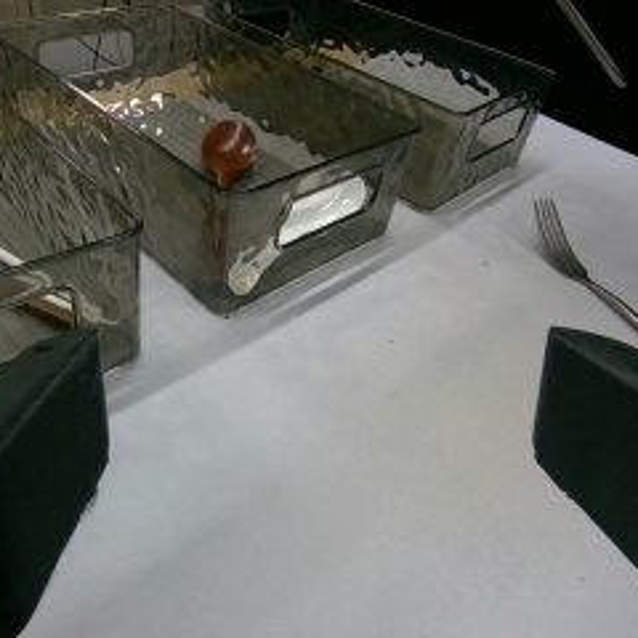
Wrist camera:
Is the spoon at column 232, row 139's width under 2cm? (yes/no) no
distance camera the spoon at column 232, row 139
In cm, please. 40.6cm
